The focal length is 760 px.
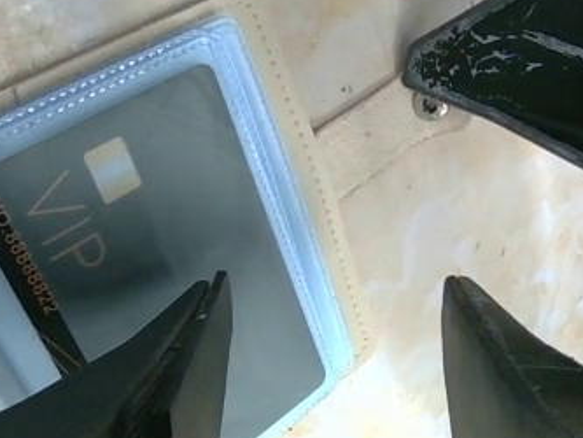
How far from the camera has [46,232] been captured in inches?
5.64

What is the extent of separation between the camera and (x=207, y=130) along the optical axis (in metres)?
0.16

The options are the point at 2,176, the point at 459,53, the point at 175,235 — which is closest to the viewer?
the point at 2,176

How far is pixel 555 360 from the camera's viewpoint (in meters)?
0.10

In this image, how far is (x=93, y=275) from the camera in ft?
0.49

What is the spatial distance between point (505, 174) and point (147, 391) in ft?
0.59

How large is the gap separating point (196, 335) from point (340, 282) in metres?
0.09

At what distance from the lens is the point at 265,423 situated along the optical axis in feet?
0.62

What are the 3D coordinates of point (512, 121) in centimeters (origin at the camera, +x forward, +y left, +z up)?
(18.4, -5.5, 2.4)

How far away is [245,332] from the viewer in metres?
0.18

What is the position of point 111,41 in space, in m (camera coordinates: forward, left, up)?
(0.154, 0.036, 0.036)

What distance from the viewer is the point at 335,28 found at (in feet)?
0.62

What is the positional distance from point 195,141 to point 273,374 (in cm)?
6.2

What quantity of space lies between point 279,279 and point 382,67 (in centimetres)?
6.5

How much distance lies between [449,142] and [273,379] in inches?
3.48

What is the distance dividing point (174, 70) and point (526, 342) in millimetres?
88

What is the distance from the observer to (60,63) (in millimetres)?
149

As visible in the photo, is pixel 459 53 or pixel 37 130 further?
pixel 459 53

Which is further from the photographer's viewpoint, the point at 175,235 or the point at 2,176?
the point at 175,235

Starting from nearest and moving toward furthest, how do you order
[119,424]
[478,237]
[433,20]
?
[119,424]
[433,20]
[478,237]

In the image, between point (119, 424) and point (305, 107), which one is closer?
point (119, 424)

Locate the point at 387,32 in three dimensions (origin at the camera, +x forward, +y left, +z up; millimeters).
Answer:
(201, -26, 50)

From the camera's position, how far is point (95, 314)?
0.15 meters
